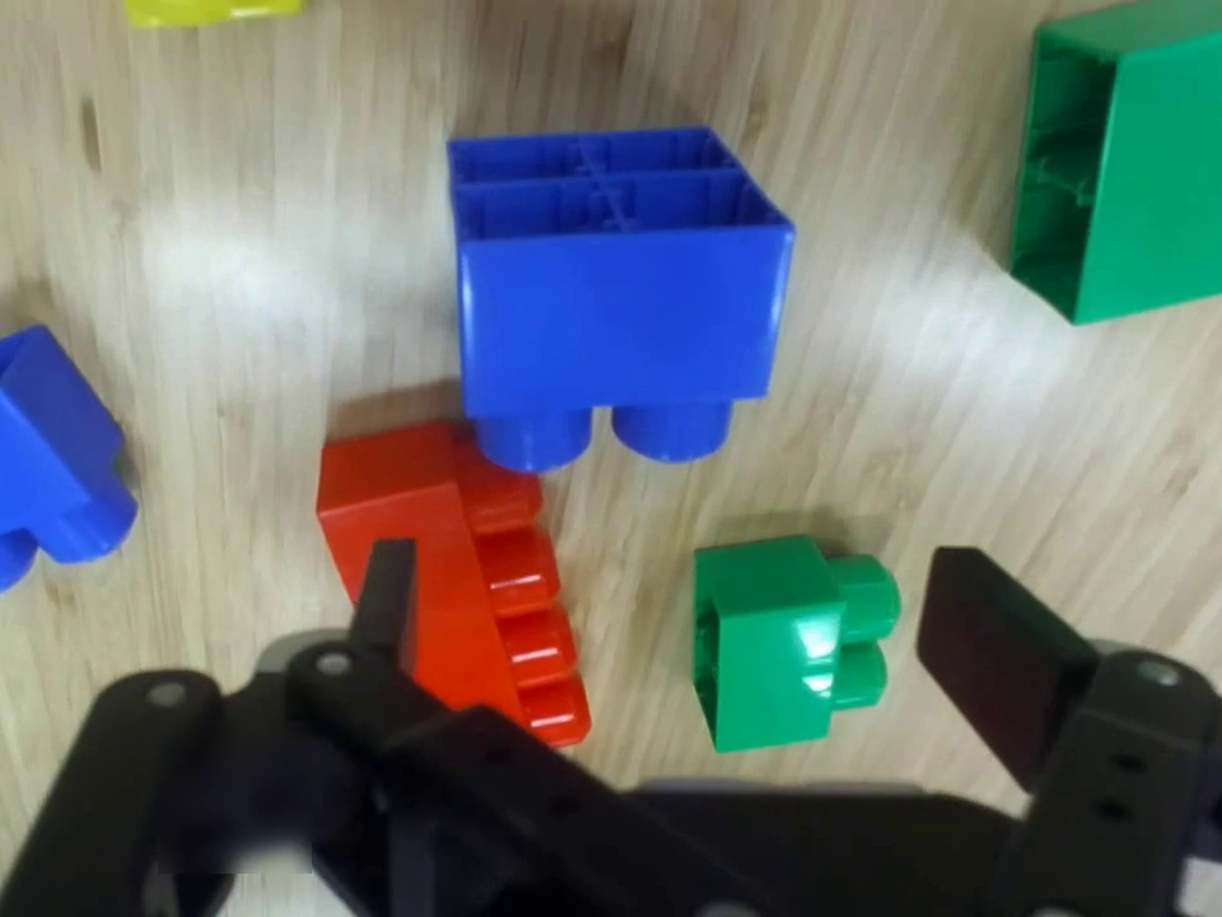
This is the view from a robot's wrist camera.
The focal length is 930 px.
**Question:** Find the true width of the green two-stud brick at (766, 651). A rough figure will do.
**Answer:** 6 cm

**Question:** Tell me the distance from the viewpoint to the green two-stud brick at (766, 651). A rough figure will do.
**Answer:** 28 cm

